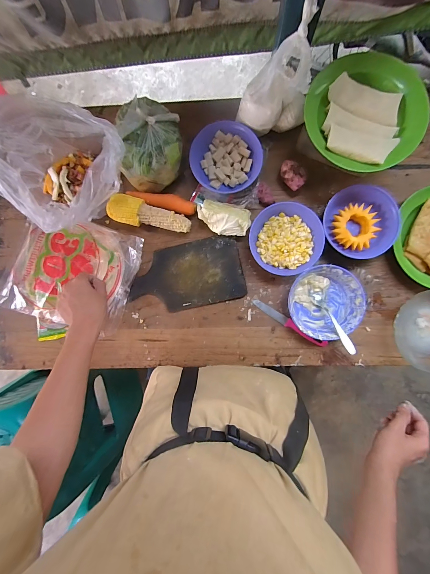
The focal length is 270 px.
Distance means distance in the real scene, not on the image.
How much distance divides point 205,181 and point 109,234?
0.242 metres

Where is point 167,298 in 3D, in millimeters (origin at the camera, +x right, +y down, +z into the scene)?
(-106, 25, 603)

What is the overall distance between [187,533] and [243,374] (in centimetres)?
30.9

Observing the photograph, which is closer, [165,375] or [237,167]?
[165,375]

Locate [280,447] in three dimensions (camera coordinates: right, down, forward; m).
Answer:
(0.087, 0.213, 0.361)

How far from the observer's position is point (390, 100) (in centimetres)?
51.9

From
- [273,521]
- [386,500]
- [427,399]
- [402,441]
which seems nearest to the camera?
[273,521]

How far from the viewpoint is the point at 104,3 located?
72.9 cm

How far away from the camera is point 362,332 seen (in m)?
0.593

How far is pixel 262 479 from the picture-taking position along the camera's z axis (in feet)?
0.889

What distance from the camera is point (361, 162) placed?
1.655 ft

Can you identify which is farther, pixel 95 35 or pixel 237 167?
pixel 95 35

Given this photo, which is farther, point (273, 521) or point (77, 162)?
point (77, 162)

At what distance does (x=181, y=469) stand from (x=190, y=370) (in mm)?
263

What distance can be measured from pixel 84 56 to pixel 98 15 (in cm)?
13.7

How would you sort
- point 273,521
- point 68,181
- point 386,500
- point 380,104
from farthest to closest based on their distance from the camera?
1. point 68,181
2. point 380,104
3. point 386,500
4. point 273,521

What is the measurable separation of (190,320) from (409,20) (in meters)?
1.092

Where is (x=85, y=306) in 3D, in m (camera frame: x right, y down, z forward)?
(-0.221, 0.032, 0.463)

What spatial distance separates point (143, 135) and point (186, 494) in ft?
1.850

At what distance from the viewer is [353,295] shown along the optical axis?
1.872 feet

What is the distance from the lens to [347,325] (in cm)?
56.2

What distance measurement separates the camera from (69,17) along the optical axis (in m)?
0.739

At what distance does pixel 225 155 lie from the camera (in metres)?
0.600
